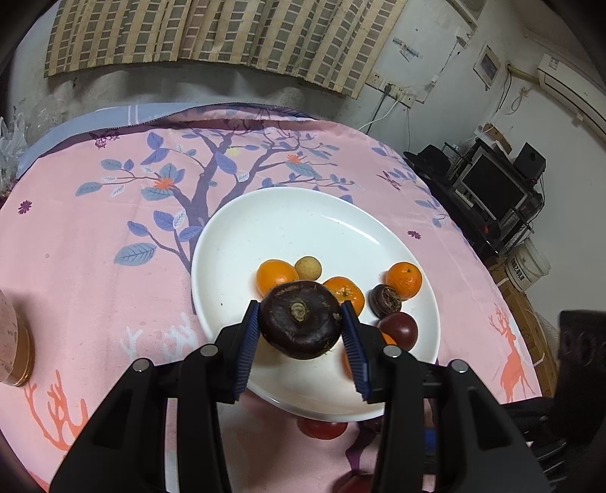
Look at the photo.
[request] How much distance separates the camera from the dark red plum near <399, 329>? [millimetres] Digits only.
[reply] 182
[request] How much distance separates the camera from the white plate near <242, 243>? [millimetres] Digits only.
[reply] 225
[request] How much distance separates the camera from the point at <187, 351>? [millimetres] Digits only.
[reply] 148
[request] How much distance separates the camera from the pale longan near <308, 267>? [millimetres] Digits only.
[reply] 214
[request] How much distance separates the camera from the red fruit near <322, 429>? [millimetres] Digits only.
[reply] 129
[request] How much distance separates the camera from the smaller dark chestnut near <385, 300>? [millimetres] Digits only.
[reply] 220
